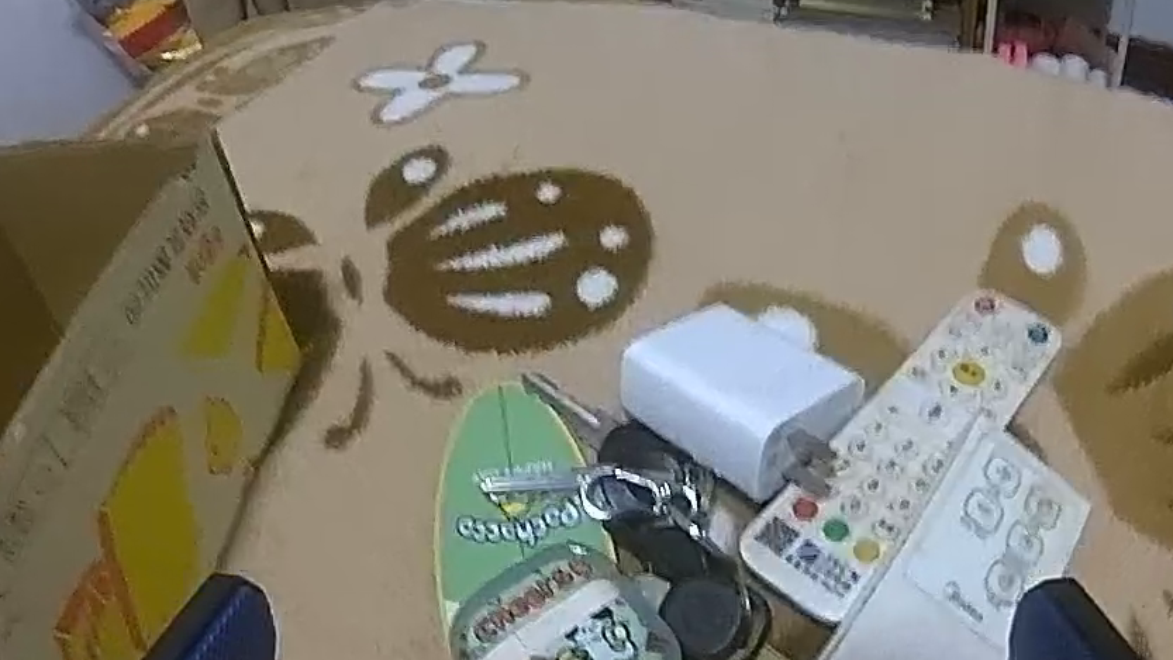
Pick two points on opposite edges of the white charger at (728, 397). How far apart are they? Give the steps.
Physical span ≈ 5.0 cm
Edge pixels: (689, 454), (774, 331)
Apparent span = √((774 - 689)² + (454 - 331)²) = 150 px
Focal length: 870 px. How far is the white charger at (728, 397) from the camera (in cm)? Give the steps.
Depth = focal length × physical span / apparent span = 870 × 5.0 / 150 = 29.0 cm
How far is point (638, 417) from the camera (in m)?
0.29
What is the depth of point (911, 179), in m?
0.38
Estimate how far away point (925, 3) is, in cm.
106.2
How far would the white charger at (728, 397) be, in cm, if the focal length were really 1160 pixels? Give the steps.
Depth = focal length × physical span / apparent span = 1160 × 5.0 / 150 = 38.7 cm
